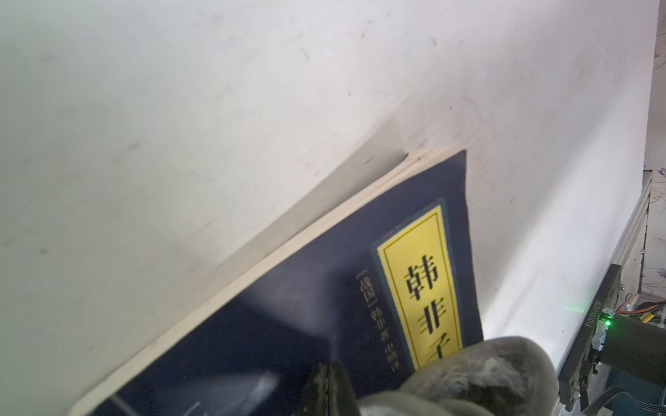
Input: Which is further off, the spot at (350, 215) or the yellow title label at (421, 274)?
Output: the yellow title label at (421, 274)
Input: Report the point-to-point distance between the spot at (275, 2) and the yellow title label at (421, 274). In meters, please. Roughly is fine.
Output: 0.11m
Input: the depth at the spot at (512, 243) (meters)? Roughly is fine.
Output: 0.19m
Input: Estimate, in the real 3D scene, the distance from the spot at (371, 148) to the spot at (326, 332). In meters, please. Roughly is fine.
Output: 0.06m
Input: I want the one farther from the camera, the spot at (275, 2) or the spot at (326, 332).
Output: the spot at (326, 332)
Input: How long would a straight line from the spot at (309, 352) to the spot at (512, 243) be (meters)? Roughly is fine.
Output: 0.17m
Input: For the log: distance between the spot at (299, 285) and the spot at (350, 215) (meters)? Roughly is fine.
Output: 0.03m
